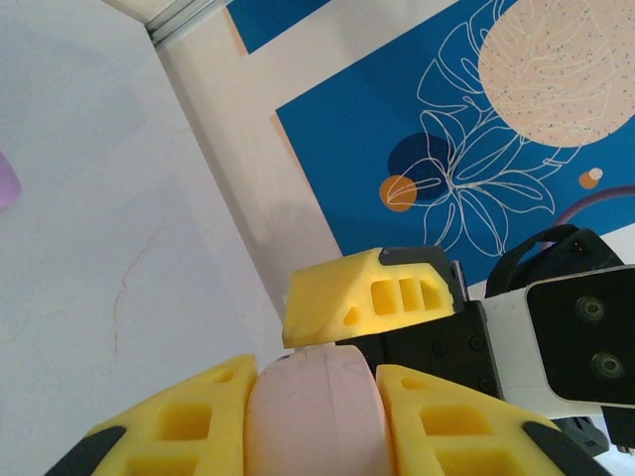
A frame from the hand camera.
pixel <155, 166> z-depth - 0.529 m
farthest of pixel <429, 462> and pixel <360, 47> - Pixel <360, 47>
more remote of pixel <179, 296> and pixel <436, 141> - Pixel <436, 141>
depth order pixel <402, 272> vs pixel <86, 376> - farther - Pixel <86, 376>
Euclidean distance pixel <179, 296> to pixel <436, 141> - 0.452 m
